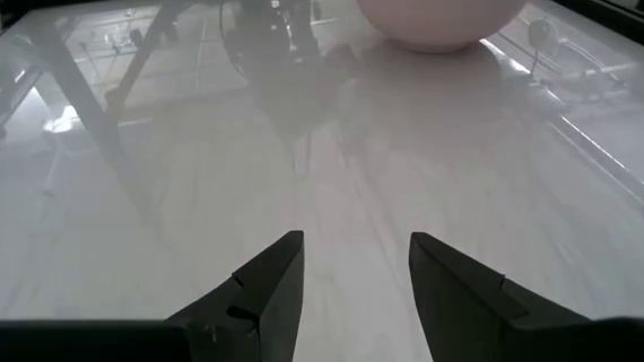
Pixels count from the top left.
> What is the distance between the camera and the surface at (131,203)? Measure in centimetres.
23.4 cm
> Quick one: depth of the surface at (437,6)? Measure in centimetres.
30.8 cm
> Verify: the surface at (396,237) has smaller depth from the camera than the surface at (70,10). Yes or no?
yes
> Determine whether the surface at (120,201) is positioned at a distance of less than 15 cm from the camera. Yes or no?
no
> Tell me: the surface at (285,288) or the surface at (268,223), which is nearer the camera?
the surface at (285,288)
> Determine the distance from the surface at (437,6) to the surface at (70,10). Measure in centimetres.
51.6 cm
